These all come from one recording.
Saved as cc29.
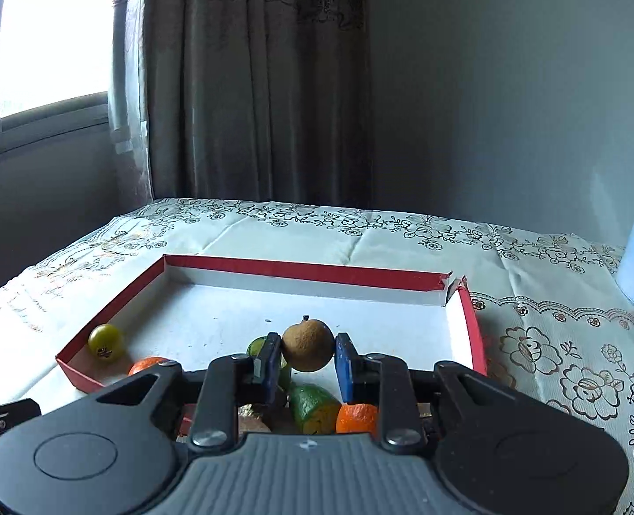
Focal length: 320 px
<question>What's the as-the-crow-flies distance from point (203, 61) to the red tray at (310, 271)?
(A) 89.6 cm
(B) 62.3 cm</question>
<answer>B</answer>
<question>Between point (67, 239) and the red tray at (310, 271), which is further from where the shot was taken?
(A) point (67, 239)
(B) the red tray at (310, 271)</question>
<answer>A</answer>
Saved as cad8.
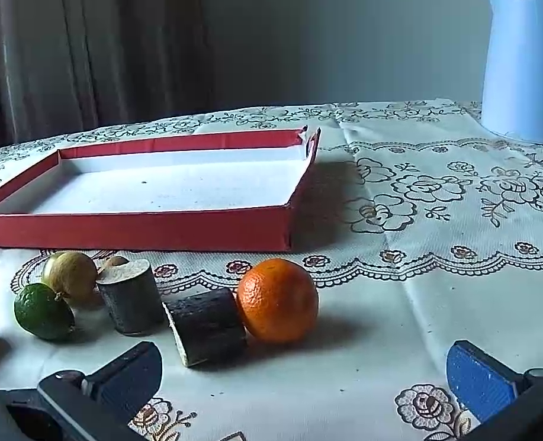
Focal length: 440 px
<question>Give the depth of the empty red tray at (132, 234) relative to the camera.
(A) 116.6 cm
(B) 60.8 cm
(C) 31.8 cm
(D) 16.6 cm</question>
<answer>C</answer>
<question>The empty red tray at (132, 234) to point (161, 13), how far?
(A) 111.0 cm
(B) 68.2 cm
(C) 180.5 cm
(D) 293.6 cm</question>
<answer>A</answer>
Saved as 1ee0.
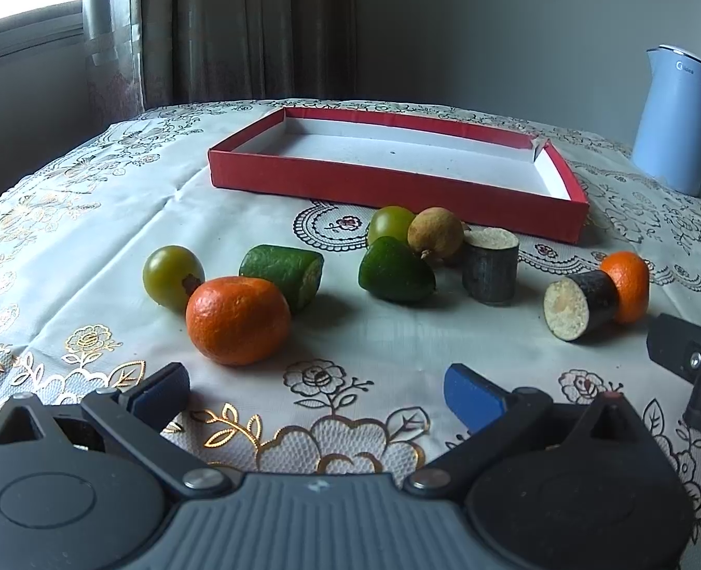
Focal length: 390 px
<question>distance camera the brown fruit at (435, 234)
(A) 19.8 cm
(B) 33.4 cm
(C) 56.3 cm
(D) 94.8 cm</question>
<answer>A</answer>
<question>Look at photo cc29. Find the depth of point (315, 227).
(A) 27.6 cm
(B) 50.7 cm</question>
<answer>B</answer>
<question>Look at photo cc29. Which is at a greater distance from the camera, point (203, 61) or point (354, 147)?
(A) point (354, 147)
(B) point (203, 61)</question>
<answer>A</answer>
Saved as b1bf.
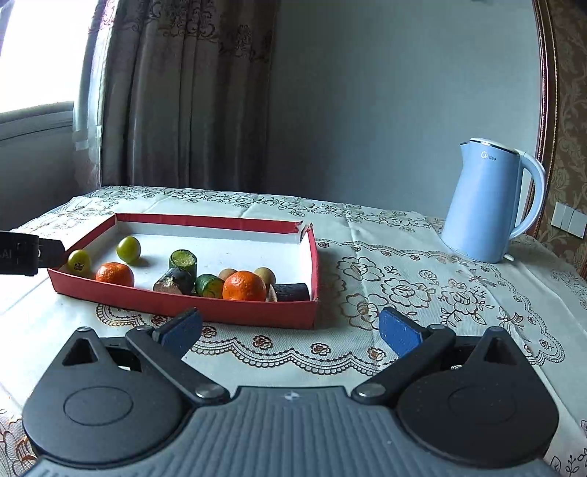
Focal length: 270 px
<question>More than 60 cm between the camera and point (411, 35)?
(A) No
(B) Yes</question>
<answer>B</answer>
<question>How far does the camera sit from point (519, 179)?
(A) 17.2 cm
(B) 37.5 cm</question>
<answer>B</answer>
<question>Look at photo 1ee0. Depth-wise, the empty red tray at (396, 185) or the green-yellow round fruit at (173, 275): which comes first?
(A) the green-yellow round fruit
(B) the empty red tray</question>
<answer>A</answer>
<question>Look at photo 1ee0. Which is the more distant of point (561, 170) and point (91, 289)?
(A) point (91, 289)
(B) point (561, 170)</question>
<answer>B</answer>
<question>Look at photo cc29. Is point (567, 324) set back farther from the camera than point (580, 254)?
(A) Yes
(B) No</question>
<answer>B</answer>
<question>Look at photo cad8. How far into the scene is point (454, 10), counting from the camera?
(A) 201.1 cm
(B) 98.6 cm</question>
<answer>B</answer>
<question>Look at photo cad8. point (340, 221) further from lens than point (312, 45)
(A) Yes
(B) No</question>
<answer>B</answer>
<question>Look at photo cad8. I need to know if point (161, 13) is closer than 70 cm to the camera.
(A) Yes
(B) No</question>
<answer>B</answer>
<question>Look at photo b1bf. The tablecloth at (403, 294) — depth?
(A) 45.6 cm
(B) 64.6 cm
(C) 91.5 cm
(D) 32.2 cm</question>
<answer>D</answer>
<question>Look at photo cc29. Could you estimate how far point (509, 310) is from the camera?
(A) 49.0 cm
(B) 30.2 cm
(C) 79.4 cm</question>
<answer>B</answer>
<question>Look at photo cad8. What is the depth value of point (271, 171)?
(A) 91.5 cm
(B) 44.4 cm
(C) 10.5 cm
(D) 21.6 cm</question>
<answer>B</answer>
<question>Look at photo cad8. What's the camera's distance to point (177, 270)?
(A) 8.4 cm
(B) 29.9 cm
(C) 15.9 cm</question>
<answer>B</answer>
